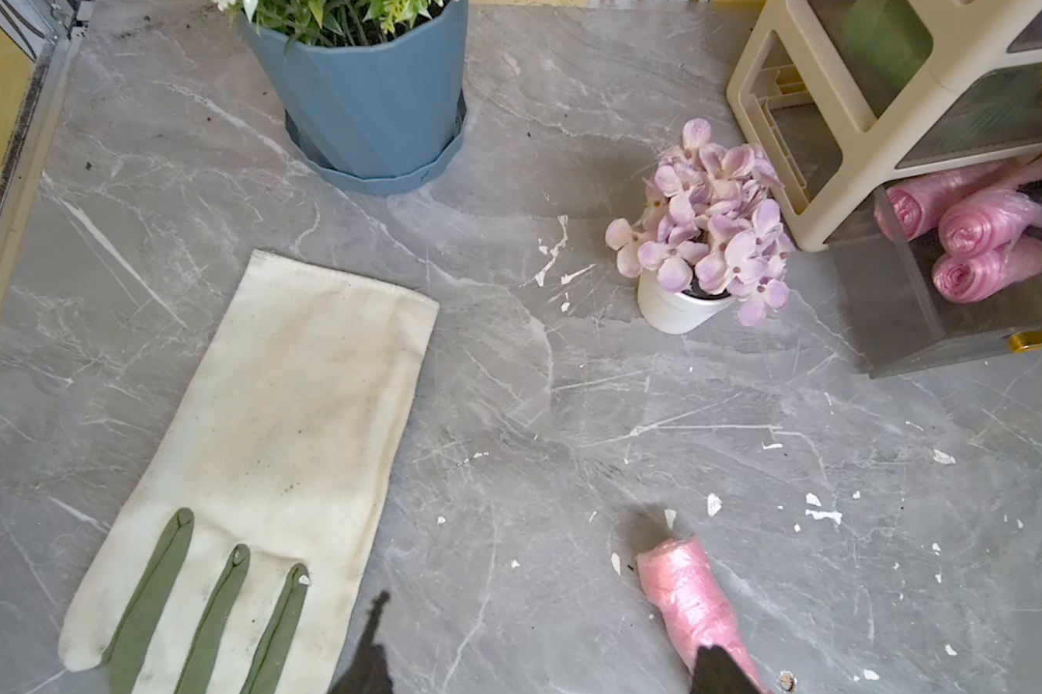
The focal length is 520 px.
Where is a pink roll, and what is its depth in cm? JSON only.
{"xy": [679, 583], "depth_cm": 27.4}
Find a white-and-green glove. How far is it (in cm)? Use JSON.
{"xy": [217, 615], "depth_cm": 27.1}
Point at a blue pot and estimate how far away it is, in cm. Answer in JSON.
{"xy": [373, 101], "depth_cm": 29.5}
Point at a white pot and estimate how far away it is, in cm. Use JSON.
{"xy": [673, 311], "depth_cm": 33.4}
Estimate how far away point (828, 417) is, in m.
0.353
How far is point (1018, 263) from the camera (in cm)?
33.1
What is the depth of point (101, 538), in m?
0.290
